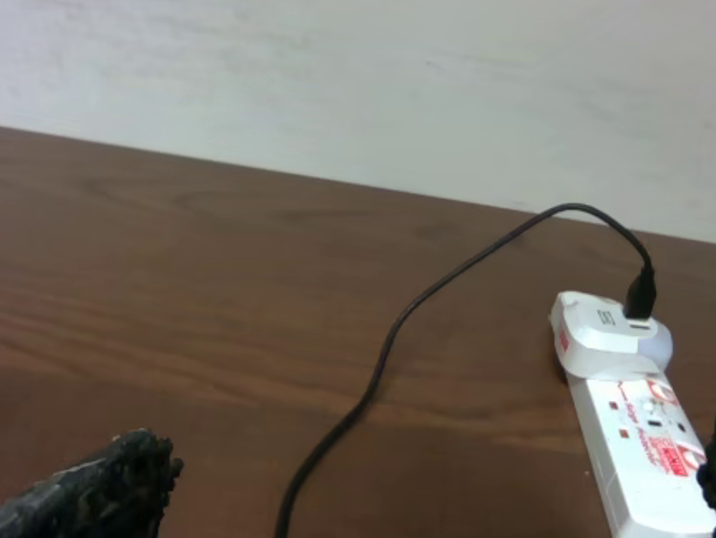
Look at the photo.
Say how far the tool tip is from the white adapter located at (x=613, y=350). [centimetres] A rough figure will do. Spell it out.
Twenty-seven centimetres
